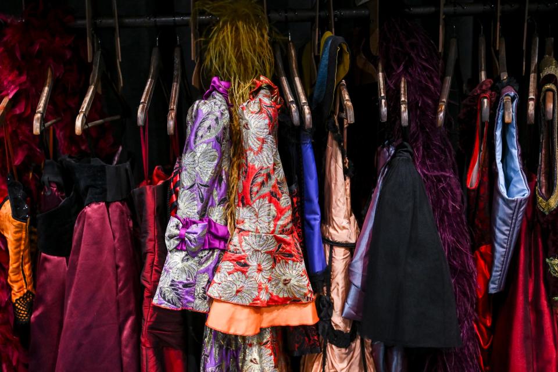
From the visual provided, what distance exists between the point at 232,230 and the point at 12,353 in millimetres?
664

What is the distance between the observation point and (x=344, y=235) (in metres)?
1.03

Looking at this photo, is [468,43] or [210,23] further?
[468,43]

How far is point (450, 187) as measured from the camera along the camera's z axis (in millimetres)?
1038

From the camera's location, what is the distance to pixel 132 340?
1025 mm

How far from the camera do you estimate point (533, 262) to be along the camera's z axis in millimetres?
1063

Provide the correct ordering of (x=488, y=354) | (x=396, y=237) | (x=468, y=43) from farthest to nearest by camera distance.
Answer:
(x=468, y=43) → (x=488, y=354) → (x=396, y=237)

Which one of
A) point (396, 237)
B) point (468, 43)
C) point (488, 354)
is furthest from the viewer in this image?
point (468, 43)

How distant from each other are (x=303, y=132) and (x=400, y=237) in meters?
0.33

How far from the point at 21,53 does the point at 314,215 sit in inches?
32.7

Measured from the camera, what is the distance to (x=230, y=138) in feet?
3.29

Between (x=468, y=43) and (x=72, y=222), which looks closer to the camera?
(x=72, y=222)

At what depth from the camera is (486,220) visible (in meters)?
1.08

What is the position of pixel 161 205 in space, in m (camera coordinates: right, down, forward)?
(-0.29, 0.05, 1.04)

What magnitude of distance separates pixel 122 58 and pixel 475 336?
1318 millimetres

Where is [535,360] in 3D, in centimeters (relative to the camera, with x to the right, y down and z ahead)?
(64, 44, 106)

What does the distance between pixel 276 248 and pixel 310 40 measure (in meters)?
0.59

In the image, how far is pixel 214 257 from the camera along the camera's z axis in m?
0.96

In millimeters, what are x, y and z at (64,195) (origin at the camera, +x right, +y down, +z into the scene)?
(-531, 22, 1055)

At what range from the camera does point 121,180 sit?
104 cm

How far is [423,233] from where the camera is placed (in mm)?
952

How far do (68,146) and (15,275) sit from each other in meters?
0.35

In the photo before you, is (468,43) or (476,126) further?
(468,43)
